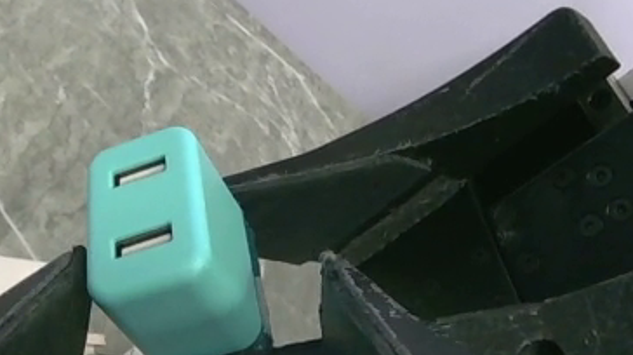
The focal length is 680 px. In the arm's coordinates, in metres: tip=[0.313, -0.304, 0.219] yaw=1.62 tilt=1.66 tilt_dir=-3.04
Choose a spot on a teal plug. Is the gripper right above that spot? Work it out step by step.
Teal plug: pixel (173, 263)
Spot straight below the gripper: (203, 269)
Offset right in the image ≈ -0.014 m
Offset up in the image ≈ -0.013 m
Image right, in the arm's axes = (cos(yaw), sin(yaw)) = (cos(1.62), sin(1.62)) = (-0.049, 0.999)
Image up, in the arm's axes = (-sin(yaw), cos(yaw)) = (-0.999, -0.049)
Move = offset right × image right + offset up × image up = -0.014 × (-0.049, 0.999) + (-0.013) × (-0.999, -0.049) = (0.014, -0.013) m
New position = tip + move = (0.313, -0.304) + (0.014, -0.013) = (0.327, -0.317) m
Length of the move = √(0.014² + (-0.013)²) = 0.019 m
Lined up (within 0.02 m)? 0.019 < 0.02, so yes
